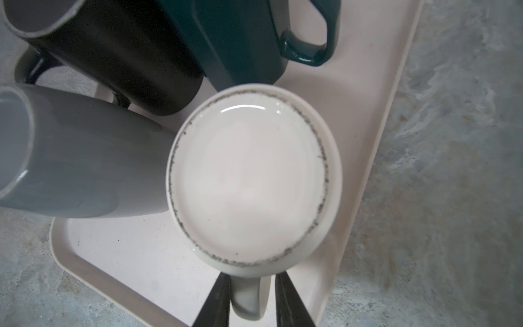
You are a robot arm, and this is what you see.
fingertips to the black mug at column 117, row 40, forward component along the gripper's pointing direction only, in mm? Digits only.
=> 68
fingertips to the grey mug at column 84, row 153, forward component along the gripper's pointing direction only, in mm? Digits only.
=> 27
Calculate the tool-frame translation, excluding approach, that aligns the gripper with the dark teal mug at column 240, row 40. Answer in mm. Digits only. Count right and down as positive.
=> -9, -106
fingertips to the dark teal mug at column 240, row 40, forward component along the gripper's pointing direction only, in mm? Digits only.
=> 72
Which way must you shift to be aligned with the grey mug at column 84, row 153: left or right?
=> left
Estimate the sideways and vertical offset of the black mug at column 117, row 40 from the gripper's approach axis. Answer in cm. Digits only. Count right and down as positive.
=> -8.2, -10.5
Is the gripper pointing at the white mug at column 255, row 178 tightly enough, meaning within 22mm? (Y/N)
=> N
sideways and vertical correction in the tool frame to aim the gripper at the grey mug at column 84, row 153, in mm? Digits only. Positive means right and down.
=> -90, -54
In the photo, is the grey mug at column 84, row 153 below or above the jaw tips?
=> above
